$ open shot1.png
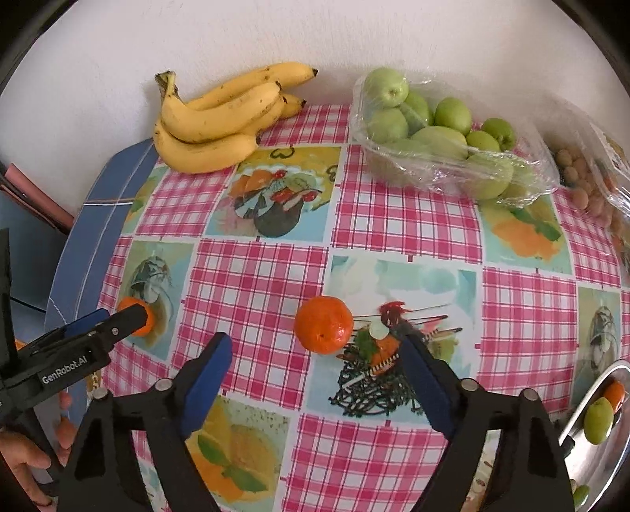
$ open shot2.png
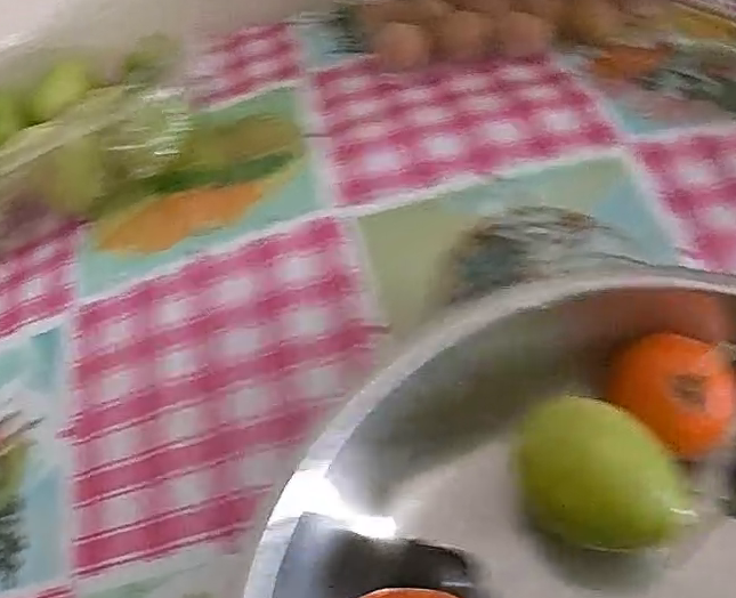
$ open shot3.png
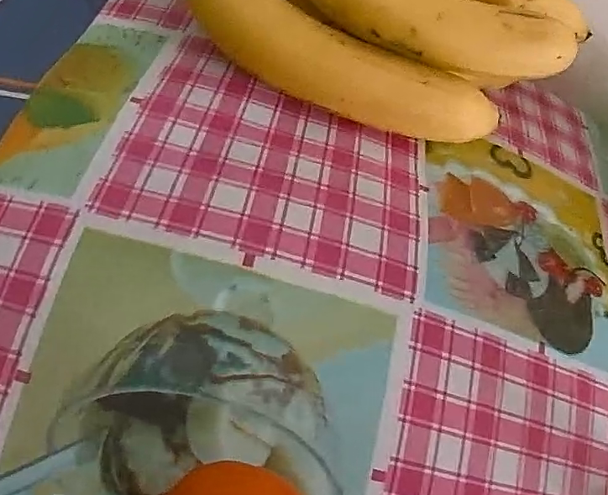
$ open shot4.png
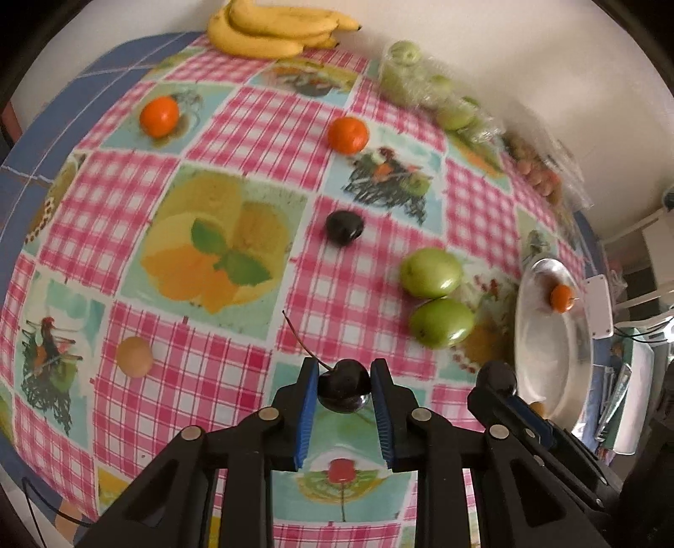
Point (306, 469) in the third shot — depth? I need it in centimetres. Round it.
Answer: 15 centimetres from the camera.
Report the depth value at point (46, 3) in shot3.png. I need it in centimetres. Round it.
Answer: It's about 24 centimetres away.
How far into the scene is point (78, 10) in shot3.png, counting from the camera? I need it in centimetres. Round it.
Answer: Estimated at 24 centimetres.
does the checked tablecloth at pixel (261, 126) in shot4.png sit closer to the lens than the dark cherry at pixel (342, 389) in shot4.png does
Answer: No
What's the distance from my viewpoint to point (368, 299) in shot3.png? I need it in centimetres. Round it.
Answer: I'd estimate 18 centimetres.
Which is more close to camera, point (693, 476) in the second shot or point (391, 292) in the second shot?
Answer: Point (693, 476) in the second shot is closer to the camera.
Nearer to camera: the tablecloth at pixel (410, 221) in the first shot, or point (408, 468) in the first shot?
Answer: That would be point (408, 468) in the first shot.
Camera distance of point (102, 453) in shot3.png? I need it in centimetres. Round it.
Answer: Close to 13 centimetres.
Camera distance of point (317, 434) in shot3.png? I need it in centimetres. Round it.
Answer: 15 centimetres.
